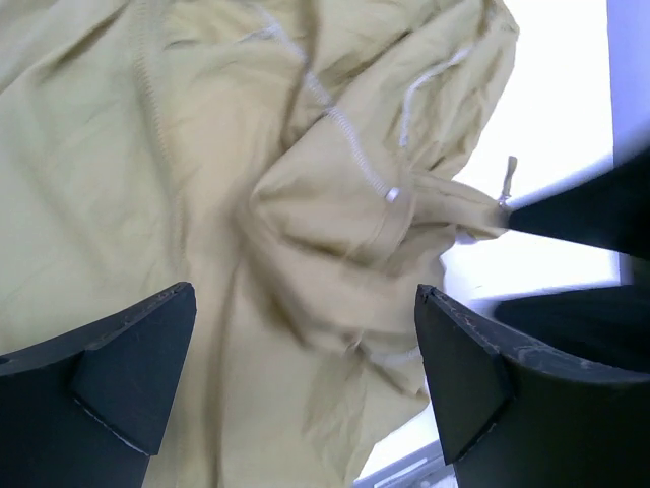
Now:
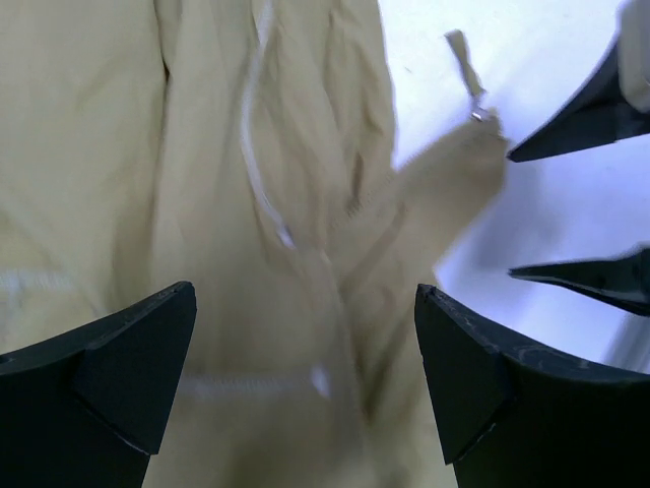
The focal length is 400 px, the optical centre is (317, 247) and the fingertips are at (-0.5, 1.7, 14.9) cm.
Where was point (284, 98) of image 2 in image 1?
[442, 90]
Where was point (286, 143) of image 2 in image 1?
[428, 108]
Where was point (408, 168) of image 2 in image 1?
[459, 187]
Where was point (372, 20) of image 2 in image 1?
[491, 107]
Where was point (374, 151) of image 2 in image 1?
[452, 159]
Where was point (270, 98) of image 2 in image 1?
[435, 85]
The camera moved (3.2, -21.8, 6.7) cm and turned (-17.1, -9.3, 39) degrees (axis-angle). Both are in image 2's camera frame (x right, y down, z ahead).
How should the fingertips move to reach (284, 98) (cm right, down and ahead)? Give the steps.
Same point in image 1: (442, 90)
Lens distortion: small
Corrected for the turn = (442, 90) rotated by (17.1, 9.3, -39) degrees = (337, -160)
Disparity in y = -160 - 98 = -258 px
Pixels from centre = -160 - 247 = -407 px
Depth = (focal length * move down - pixels from centre * move ahead) / disparity = (400 * (-21.8) - (-407) * 6.7) / (-258) = (-8720 - (-2726.9)) / (-258) = -5993.1 / (-258) = 23.2 cm
Right of the camera = (x - centre x) * depth / focal length = (284 - 317) * 23.2 / 400 = -1.9 cm
Down from the camera = (y - centre y) * depth / focal length = (98 - 247) * 23.2 / 400 = -8.6 cm
From the fingertips = (right, down, depth) - fingertips = (-1.9, -8.6, 23.2) - (-0.5, 1.7, 14.9) = (-1.4, -10.3, 8.3) cm
Between the fingers? no
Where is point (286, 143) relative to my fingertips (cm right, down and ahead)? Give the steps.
Same point in image 1: (428, 108)
Lens distortion: small
Corrected for the turn = (428, 108) rotated by (17.1, 9.3, -39) degrees = (337, -124)
Disparity in y = -124 - 143 = -267 px
Pixels from centre = -124 - 247 = -371 px
Depth = (focal length * move down - pixels from centre * move ahead) / disparity = (400 * (-21.8) - (-371) * 6.7) / (-267) = (-8720 - (-2485.7)) / (-267) = -6234.3 / (-267) = 23.3 cm
Right of the camera = (x - centre x) * depth / focal length = (286 - 317) * 23.3 / 400 = -1.8 cm
Down from the camera = (y - centre y) * depth / focal length = (143 - 247) * 23.3 / 400 = -6.1 cm
From the fingertips = (right, down, depth) - fingertips = (-1.8, -6.1, 23.3) - (-0.5, 1.7, 14.9) = (-1.3, -7.8, 8.4) cm
Between the fingers? no
